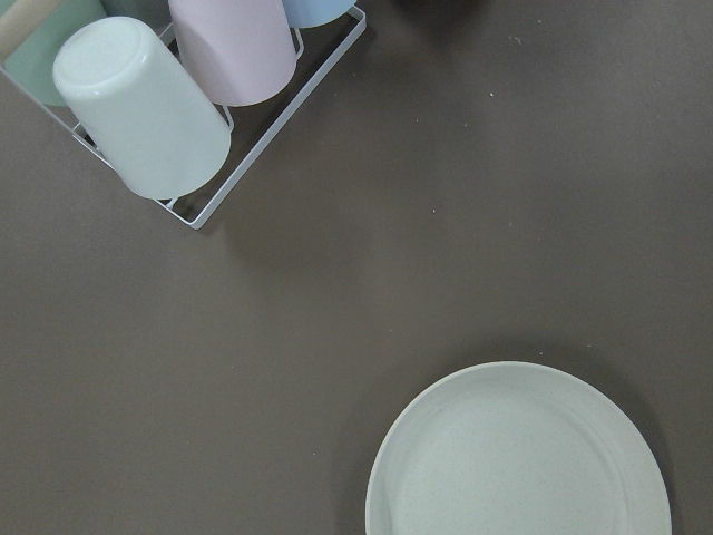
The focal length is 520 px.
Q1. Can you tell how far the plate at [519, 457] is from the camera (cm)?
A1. Roughly 36.7 cm from the viewpoint.

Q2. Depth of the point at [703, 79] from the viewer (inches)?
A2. 16.6 in, roughly.

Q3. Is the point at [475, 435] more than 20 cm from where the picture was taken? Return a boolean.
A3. true

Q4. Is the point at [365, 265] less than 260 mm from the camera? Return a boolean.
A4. false

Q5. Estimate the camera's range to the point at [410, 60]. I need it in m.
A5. It's roughly 0.434 m from the lens.

